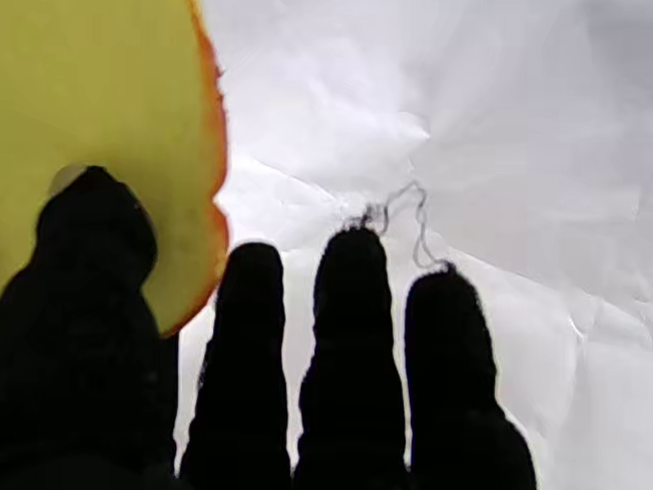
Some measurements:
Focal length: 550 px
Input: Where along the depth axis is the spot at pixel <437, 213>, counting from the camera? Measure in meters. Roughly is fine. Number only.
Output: 0.78
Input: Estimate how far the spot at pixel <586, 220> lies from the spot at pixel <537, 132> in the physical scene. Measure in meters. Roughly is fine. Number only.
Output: 0.12
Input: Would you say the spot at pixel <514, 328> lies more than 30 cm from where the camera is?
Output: yep
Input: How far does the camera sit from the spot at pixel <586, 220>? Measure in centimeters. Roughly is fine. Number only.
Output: 67
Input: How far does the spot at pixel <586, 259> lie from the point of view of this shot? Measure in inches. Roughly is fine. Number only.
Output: 26
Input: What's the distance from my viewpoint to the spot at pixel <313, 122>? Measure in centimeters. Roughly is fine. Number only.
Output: 80
